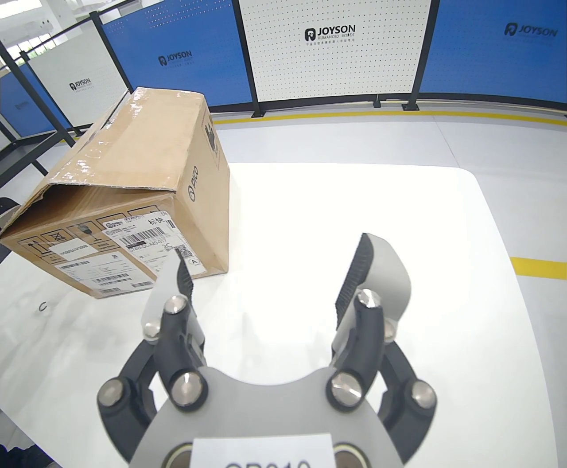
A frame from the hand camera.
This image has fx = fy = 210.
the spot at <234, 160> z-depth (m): 1.76
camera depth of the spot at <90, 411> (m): 0.23
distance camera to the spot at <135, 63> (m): 2.10
